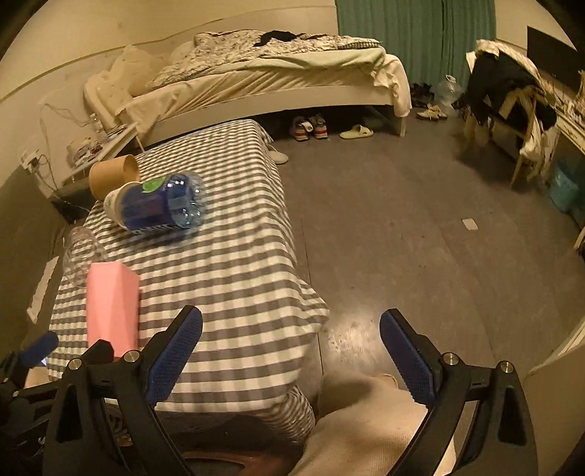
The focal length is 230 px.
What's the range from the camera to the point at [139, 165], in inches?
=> About 17.9 inches
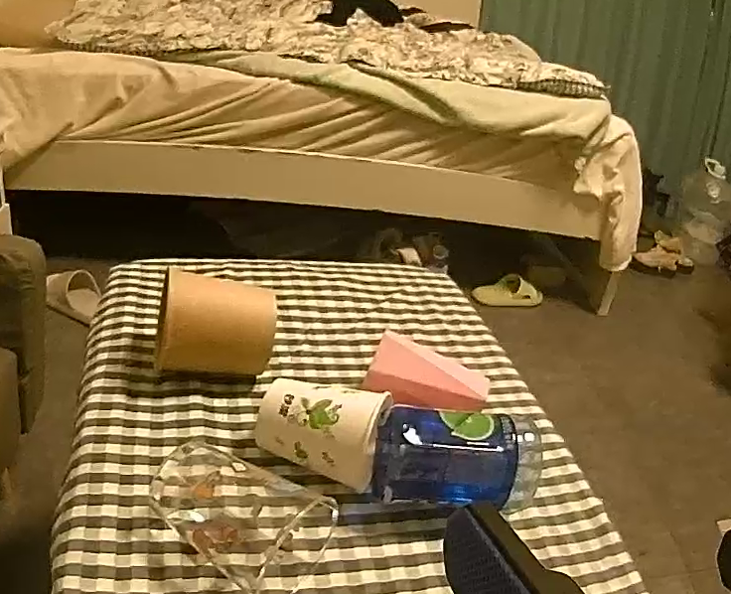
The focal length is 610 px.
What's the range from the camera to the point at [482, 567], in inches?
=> About 4.0 inches
